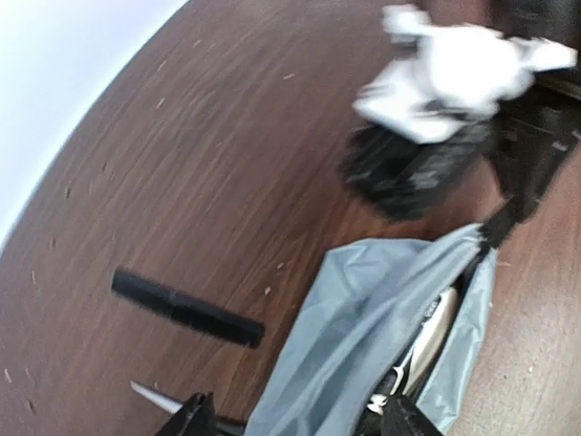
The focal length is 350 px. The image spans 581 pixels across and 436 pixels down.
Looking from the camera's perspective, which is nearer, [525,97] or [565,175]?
[525,97]

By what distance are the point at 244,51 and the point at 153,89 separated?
13.6cm

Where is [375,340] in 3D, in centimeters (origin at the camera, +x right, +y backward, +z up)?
(4.0, -15.4, -5.7)

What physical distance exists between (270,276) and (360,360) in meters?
0.133

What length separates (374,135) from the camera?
0.113 m

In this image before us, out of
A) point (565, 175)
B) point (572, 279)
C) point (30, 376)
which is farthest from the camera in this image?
point (30, 376)

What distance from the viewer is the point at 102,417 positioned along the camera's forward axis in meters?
0.265

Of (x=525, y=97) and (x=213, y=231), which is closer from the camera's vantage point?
(x=525, y=97)

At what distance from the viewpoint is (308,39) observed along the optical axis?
385 millimetres

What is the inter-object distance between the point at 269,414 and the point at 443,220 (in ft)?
0.605

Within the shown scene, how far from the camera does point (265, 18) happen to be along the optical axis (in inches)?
17.01

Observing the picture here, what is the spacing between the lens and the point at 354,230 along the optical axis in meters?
0.270

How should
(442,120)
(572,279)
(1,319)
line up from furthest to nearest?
1. (1,319)
2. (572,279)
3. (442,120)

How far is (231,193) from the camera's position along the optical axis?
1.053ft

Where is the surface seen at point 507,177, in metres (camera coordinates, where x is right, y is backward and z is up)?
(0.113, -0.160, 0.022)

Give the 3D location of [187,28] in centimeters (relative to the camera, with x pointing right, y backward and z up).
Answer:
(-16.2, -48.6, 29.8)

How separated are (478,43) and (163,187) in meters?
0.322

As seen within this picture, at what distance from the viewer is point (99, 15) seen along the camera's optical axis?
44.8cm

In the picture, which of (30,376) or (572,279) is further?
(30,376)

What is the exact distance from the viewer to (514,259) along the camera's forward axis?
0.222 meters

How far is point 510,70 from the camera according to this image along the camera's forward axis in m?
0.095

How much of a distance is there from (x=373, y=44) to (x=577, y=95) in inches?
11.59

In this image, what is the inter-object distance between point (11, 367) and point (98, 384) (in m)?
0.181
